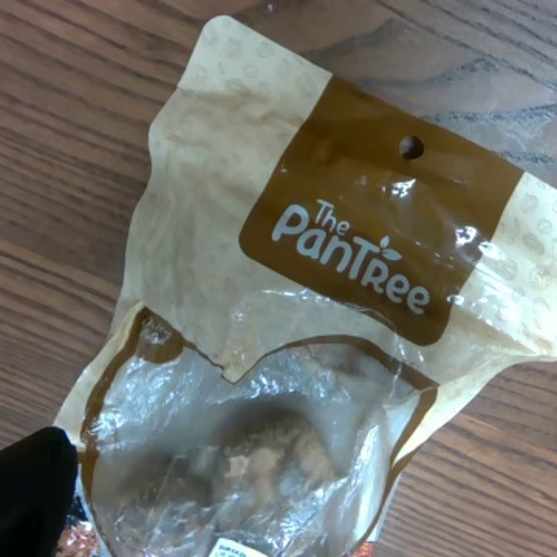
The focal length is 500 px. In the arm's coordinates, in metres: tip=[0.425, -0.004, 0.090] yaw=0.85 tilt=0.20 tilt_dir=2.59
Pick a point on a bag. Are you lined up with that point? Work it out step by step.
Bag: pixel (362, 268)
Going straight down, the gripper lands at: (336, 331)
Gap right in the picture ≈ 0.008 m
Gap up in the picture ≈ 0.021 m
Picture right, in the arm's axes = (cos(yaw), sin(yaw)) = (cos(0.85), sin(0.85)) = (0.660, 0.751)
Picture up, in the arm's axes = (-sin(yaw), cos(yaw)) = (-0.751, 0.660)
Move = gap right × picture right + gap up × picture up = 0.008 × (0.660, 0.751) + 0.021 × (-0.751, 0.660) = (-0.010, 0.020) m
Goal = tip + move = (0.425, -0.004) + (-0.010, 0.020) = (0.415, 0.016) m
Distance to move = √((-0.010)² + 0.020²) = 0.022 m
Lined up (within 0.02 m)? 0.022 ≥ 0.02, so no
